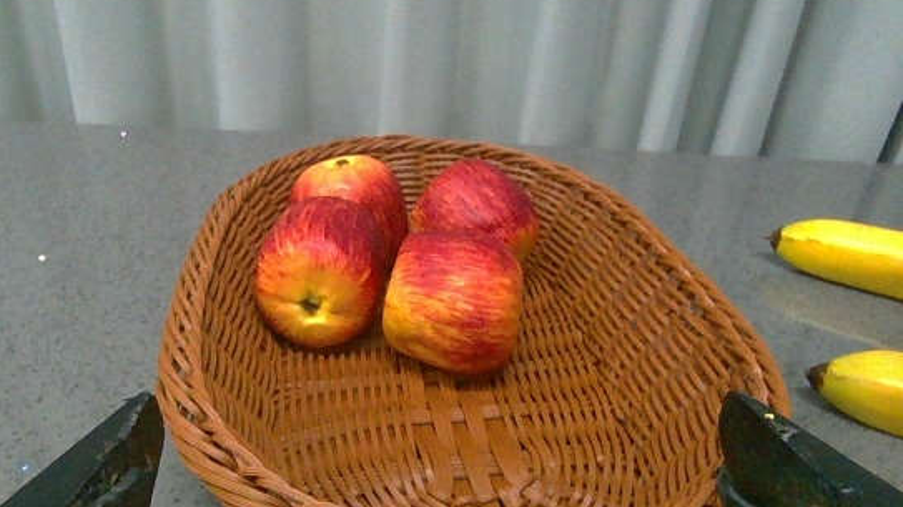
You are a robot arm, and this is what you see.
| fingertip-to-apple basket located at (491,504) lateral offset | 1.5 in to the right |
| left or right from the fingertips to the long yellow banana located at (848,253) | right |
| approach-axis distance from fingertips to the apple basket | 3.8 in |
| the apple basket up/down offset (gripper frame) | 5.5 in down |
| distance from camera to the long yellow banana located at (848,253) | 16.8 in |
